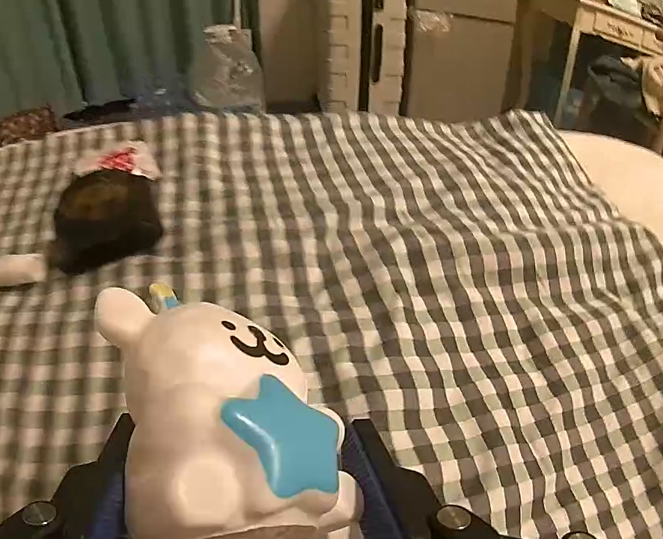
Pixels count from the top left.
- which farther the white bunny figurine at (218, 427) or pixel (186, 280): pixel (186, 280)
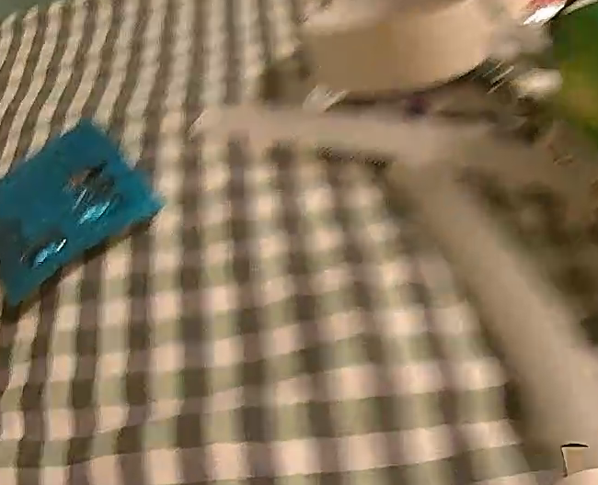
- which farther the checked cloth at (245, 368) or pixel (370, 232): pixel (370, 232)
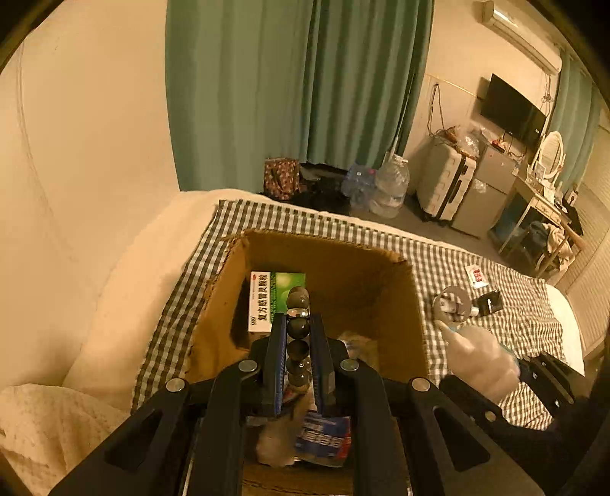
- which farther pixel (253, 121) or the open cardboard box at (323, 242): pixel (253, 121)
